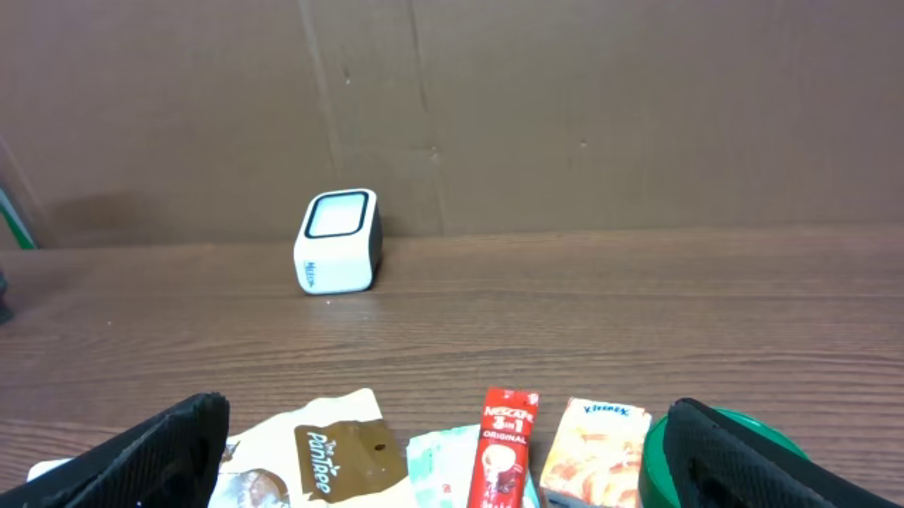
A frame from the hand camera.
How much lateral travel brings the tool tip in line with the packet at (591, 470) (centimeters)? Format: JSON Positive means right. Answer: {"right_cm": 8.1}
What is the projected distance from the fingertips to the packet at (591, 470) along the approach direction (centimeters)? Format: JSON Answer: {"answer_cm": 11.4}
